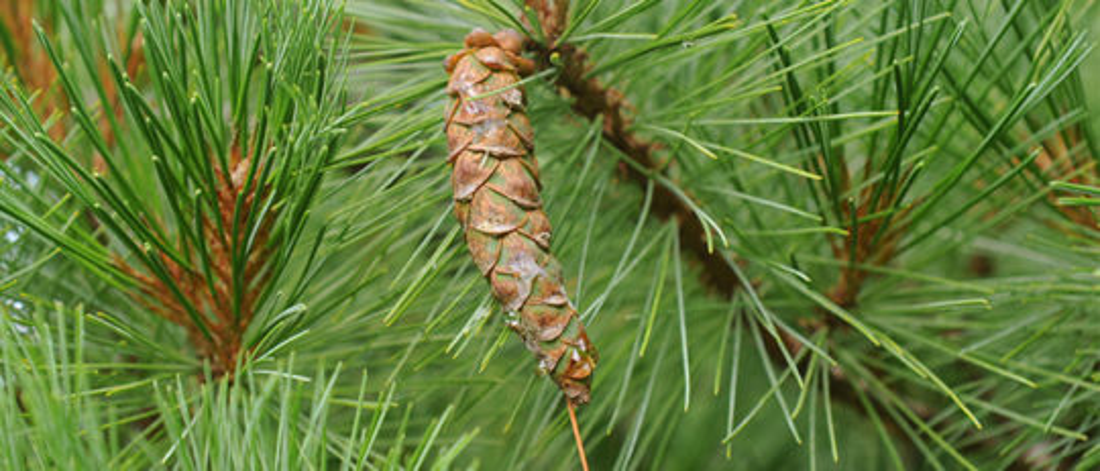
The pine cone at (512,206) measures 27 millimetres across.
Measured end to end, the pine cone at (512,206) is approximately 120 millimetres.
